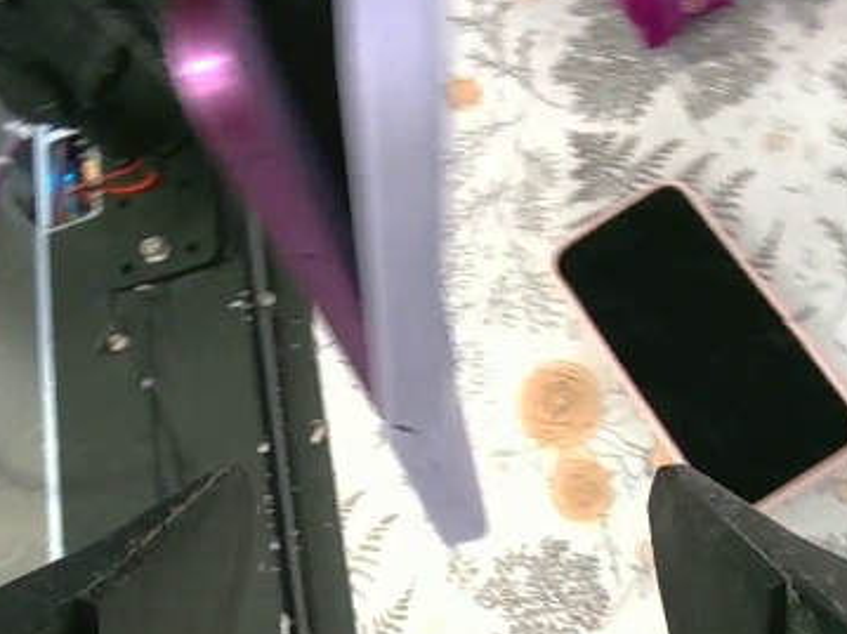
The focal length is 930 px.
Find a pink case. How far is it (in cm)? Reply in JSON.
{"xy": [704, 340], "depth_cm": 40.3}
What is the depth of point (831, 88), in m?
0.428
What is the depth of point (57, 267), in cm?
52.4
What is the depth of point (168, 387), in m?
0.484
